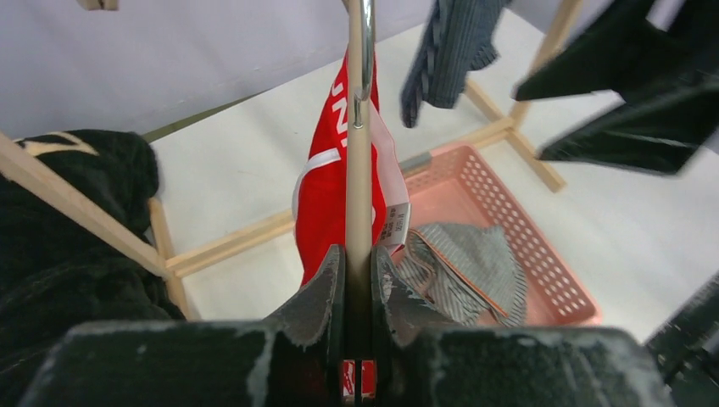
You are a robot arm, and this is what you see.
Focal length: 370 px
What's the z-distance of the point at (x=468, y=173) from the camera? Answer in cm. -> 56.2 centimetres.
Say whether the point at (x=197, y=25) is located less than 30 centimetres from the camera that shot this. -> No.
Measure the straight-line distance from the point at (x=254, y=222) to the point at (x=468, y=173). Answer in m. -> 0.339 metres.
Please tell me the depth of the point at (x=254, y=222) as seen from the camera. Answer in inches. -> 22.5 inches.
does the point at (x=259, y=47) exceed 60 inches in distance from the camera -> No.
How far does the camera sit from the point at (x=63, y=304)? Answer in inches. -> 13.2 inches.
